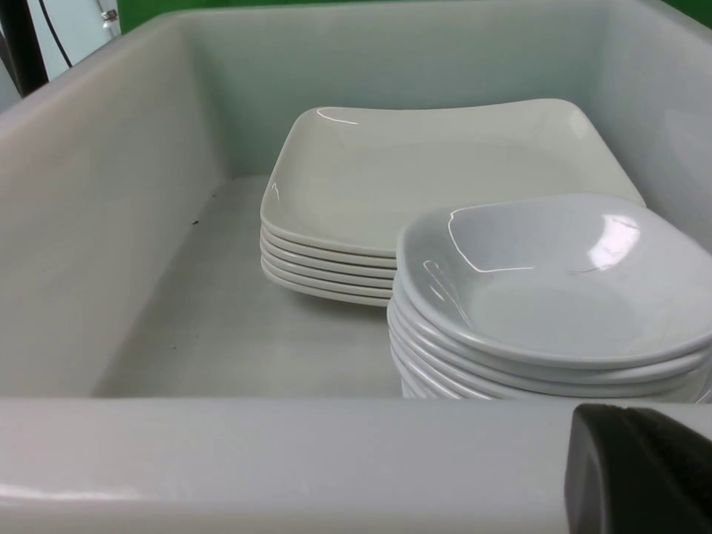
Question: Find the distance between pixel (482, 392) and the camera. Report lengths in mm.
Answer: 235

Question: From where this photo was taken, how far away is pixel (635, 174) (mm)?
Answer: 475

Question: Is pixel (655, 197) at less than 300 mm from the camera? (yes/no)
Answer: No

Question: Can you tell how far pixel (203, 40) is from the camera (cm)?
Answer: 56.6

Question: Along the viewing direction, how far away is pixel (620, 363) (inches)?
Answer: 8.4

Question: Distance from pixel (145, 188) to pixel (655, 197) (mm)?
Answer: 341

